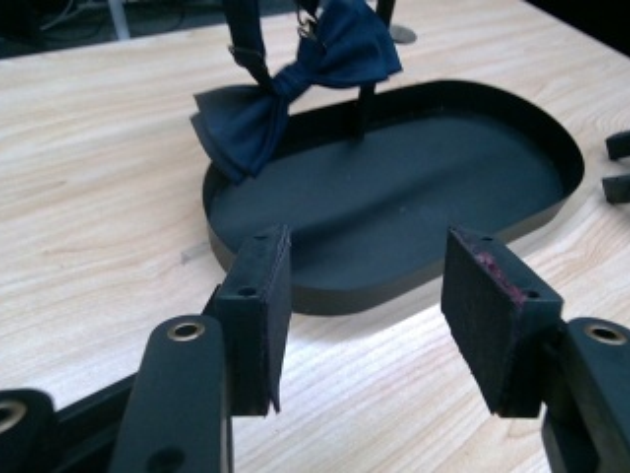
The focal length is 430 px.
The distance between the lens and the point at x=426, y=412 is 22 centimeters.
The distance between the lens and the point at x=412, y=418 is 22 centimeters.
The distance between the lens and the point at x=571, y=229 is 31 centimeters.
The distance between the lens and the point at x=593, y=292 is 28 centimeters.
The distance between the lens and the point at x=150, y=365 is 6 centimeters.
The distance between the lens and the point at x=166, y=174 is 31 centimeters.
